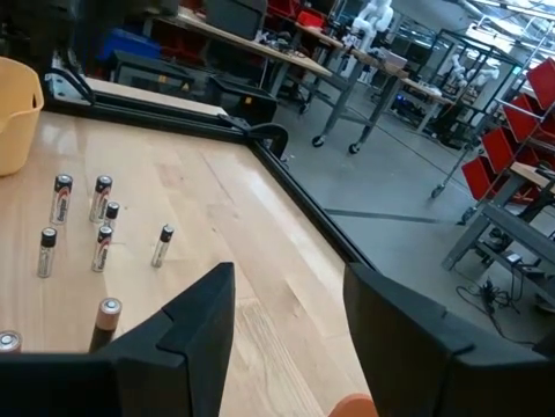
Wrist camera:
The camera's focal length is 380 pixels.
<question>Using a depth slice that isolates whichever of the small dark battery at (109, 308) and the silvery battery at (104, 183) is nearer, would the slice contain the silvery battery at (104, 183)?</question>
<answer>No</answer>
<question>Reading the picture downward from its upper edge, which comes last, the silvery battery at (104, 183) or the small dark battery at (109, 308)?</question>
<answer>The small dark battery</answer>
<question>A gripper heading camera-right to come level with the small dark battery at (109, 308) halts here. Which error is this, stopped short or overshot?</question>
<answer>Overshot</answer>
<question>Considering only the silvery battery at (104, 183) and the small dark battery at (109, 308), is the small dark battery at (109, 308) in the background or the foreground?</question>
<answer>The foreground</answer>
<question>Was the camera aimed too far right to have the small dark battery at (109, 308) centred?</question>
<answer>Yes</answer>
